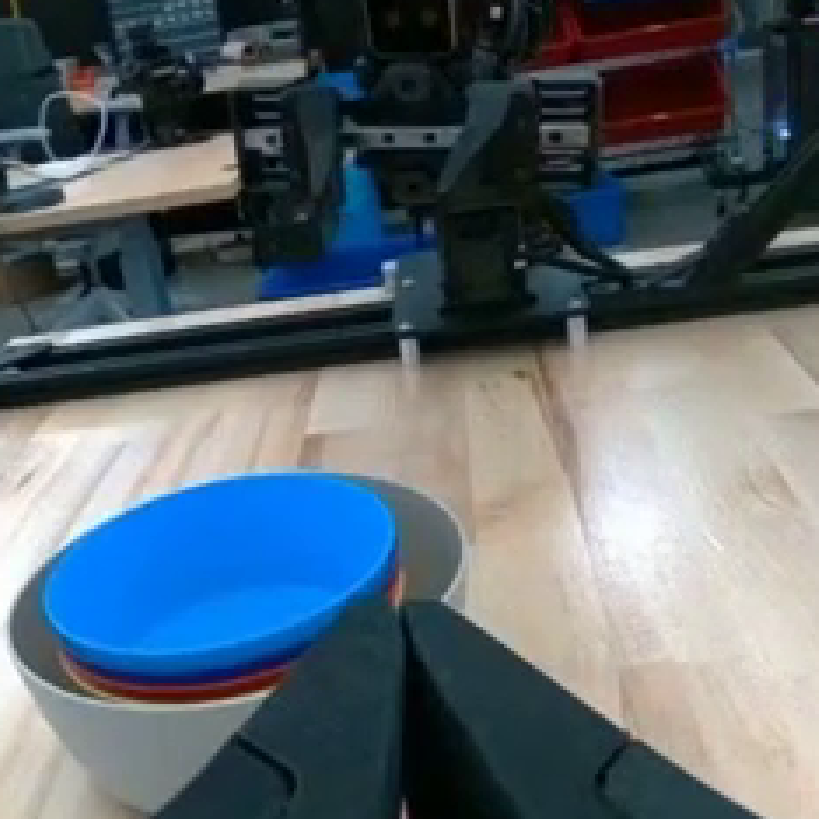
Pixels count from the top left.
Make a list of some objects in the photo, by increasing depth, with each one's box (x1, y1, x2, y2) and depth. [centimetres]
gray bowl: [7, 476, 466, 812]; 34.2 cm
blue bowl: [42, 472, 396, 686]; 41.6 cm
red plastic bin: [602, 56, 732, 147]; 361.3 cm

